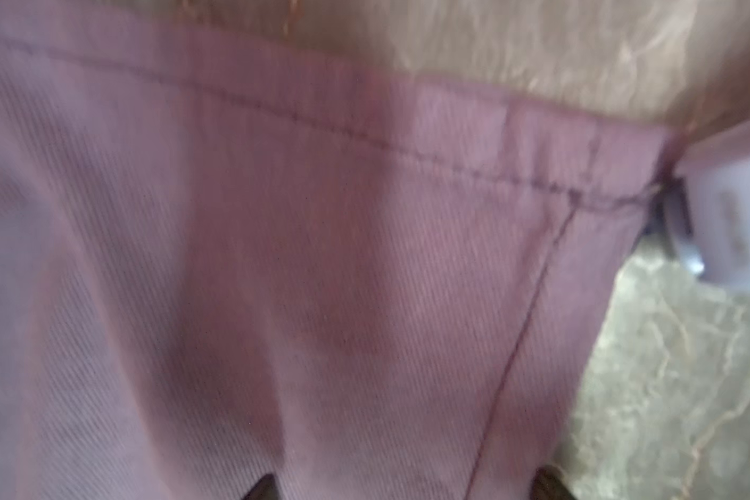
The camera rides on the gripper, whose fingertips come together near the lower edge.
**Question:** In image space from the wrist cam, does the gripper go up or down toward the cloth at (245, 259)? Tell me briefly.
**Answer:** Up, in the image.

**Question:** side-to-side offset of the cloth from fingertips
Tell me briefly.
**Answer:** 39 mm to the left or so.

